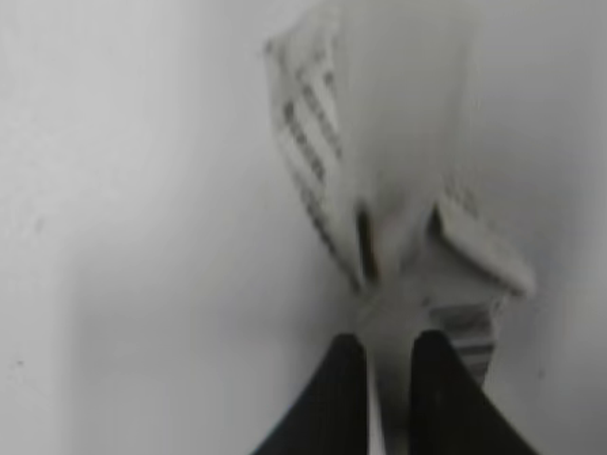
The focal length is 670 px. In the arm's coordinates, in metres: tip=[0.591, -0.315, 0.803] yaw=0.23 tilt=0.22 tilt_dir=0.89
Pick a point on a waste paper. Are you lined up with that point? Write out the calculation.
Waste paper: pixel (382, 152)
Spot straight below the gripper: (384, 367)
Offset right in the picture ~ 0.000 m
Offset up in the picture ~ 0.042 m
Picture right, in the arm's axes = (cos(yaw), sin(yaw)) = (cos(0.23), sin(0.23)) = (0.974, 0.228)
Picture up, in the arm's axes = (-sin(yaw), cos(yaw)) = (-0.228, 0.974)
Move = offset right * picture right + offset up * picture up = 0.000 * (0.974, 0.228) + 0.042 * (-0.228, 0.974) = (-0.010, 0.041) m
Goal = tip + move = (0.591, -0.315) + (-0.010, 0.041) = (0.581, -0.274) m
Length of the move = sqrt((-0.010)**2 + 0.041**2) = 0.042 m
Lined up (within 0.02 m)? 0.042 >= 0.02, so no
